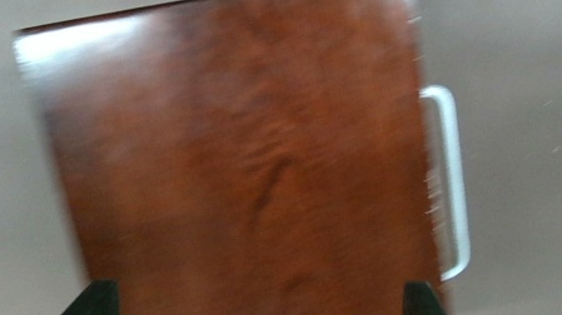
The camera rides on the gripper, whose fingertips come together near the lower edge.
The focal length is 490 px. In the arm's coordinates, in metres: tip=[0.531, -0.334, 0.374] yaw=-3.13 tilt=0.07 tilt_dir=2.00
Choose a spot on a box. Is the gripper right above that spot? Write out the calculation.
Box: at (248, 191)
Where the gripper would land: (268, 175)
Gap right in the picture ≈ -0.014 m
Gap up in the picture ≈ -0.011 m
Picture right, in the arm's axes = (cos(yaw), sin(yaw)) = (cos(-3.13), sin(-3.13)) = (-1.000, -0.012)
Picture up, in the arm's axes = (-sin(yaw), cos(yaw)) = (0.012, -1.000)
Move = gap right * picture right + gap up * picture up = -0.014 * (-1.000, -0.012) + (-0.011) * (0.012, -1.000) = (0.014, 0.011) m
Goal = tip + move = (0.531, -0.334) + (0.014, 0.011) = (0.545, -0.323) m
Distance to move = sqrt(0.014^2 + 0.011^2) = 0.018 m
Lined up (within 0.02 m)? 0.018 < 0.02, so yes
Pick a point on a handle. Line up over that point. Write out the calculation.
Handle: at (451, 181)
Where the gripper would land: (268, 175)
Gap right in the picture ≈ 0.206 m
Gap up in the picture ≈ -0.070 m
Picture right, in the arm's axes = (cos(yaw), sin(yaw)) = (cos(-3.13), sin(-3.13)) = (-1.000, -0.012)
Picture up, in the arm's axes = (-sin(yaw), cos(yaw)) = (0.012, -1.000)
Move = gap right * picture right + gap up * picture up = 0.206 * (-1.000, -0.012) + (-0.070) * (0.012, -1.000) = (-0.207, 0.068) m
Goal = tip + move = (0.531, -0.334) + (-0.207, 0.068) = (0.324, -0.266) m
Distance to move = sqrt((-0.207)^2 + 0.068^2) = 0.218 m
Lined up before the move (within 0.02 m)? 0.218 >= 0.02, so no
